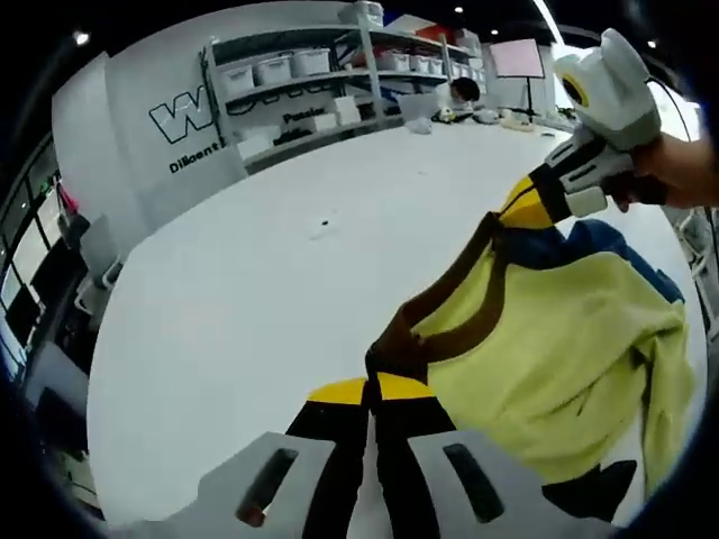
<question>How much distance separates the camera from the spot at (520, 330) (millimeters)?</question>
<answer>Roughly 144 millimeters.</answer>
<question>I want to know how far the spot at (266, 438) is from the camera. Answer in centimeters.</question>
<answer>Roughly 5.3 centimeters.</answer>
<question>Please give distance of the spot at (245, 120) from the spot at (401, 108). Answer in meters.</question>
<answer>Roughly 1.553 meters.</answer>
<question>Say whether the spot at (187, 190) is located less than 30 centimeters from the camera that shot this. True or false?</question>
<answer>False.</answer>
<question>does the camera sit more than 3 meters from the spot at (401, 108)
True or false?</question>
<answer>False.</answer>
